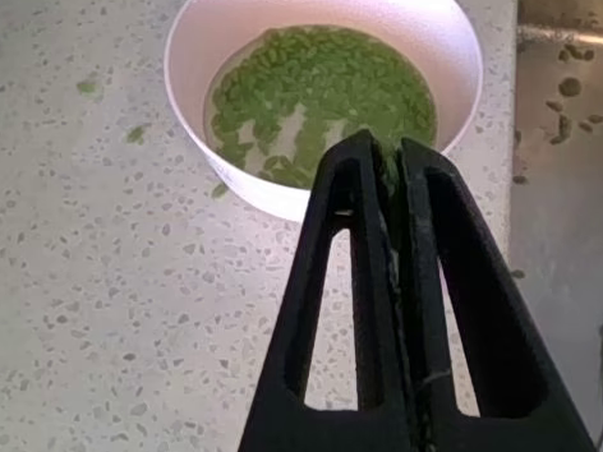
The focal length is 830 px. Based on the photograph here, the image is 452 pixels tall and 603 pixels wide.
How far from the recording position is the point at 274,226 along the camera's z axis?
0.331m

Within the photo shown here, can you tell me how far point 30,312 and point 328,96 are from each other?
14.6cm

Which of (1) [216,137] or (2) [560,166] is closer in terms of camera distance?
(1) [216,137]

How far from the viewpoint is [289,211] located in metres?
0.321

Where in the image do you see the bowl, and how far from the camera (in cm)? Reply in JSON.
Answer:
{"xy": [321, 10], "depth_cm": 34.5}

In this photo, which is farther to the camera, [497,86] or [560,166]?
[560,166]

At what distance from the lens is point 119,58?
36.8 centimetres

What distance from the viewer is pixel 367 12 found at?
13.42 inches

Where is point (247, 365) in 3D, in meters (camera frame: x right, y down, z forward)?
(-0.020, 0.052, 0.307)

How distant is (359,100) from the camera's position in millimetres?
339

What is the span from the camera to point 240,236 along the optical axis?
32.9 centimetres

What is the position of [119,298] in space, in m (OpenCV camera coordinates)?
(-0.069, 0.027, 0.317)

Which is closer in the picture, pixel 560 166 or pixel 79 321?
pixel 79 321

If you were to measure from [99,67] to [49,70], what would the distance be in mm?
22

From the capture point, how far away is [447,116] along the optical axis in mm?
330

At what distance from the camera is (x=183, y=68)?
1.039 feet

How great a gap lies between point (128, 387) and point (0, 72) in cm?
15.9

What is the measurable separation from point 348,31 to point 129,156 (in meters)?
0.107
